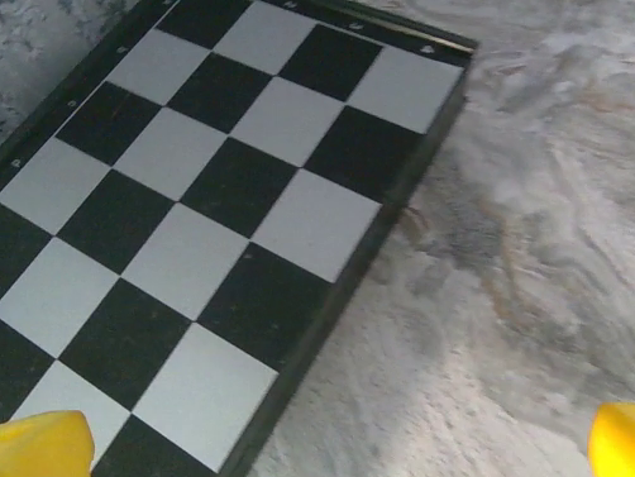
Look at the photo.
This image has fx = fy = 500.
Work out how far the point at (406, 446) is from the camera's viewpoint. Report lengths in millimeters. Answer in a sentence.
Its depth is about 205 millimeters.
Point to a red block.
I'd need a view that shows the red block, and this one doesn't.
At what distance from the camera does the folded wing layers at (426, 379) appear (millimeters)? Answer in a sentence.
I can't see the folded wing layers here.
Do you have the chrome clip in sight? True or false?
false
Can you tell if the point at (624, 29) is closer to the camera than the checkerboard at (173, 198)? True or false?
false
